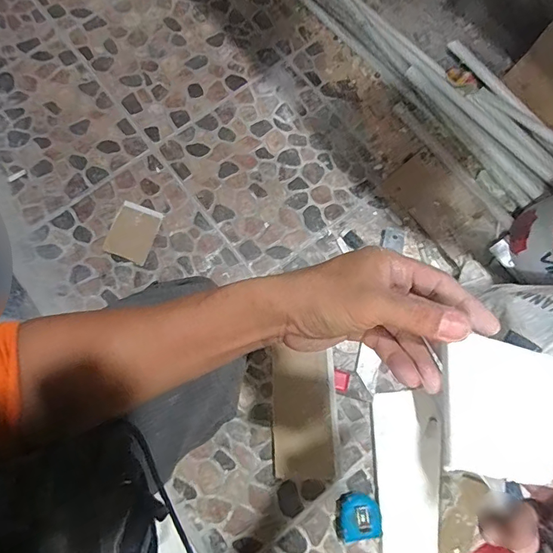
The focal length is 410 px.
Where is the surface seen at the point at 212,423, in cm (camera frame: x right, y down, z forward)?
(-6.6, 14.6, 41.9)

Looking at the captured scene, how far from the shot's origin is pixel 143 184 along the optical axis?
29.95 inches

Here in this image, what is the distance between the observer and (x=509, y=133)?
2.591ft

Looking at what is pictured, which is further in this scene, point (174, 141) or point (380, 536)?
point (174, 141)

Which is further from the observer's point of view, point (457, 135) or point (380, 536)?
point (457, 135)

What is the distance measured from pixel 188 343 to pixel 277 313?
2.79 inches

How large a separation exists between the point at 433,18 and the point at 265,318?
0.90 m

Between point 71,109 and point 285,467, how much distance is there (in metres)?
0.76

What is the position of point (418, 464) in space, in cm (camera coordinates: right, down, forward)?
(22.3, 29.8, 70.0)

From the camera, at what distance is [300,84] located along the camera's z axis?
0.83 m

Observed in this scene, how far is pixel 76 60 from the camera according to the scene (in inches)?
31.18

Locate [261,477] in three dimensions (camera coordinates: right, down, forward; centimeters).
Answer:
(-2.6, 31.9, 68.0)

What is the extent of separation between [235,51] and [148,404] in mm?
742

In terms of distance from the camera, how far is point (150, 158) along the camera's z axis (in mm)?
768

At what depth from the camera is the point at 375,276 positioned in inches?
11.53

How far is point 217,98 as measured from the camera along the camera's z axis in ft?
2.65

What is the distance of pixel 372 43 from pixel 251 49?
0.24 meters

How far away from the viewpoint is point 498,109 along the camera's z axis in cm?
78.7

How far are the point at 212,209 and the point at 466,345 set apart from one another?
52.2 cm

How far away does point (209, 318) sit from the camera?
305 mm
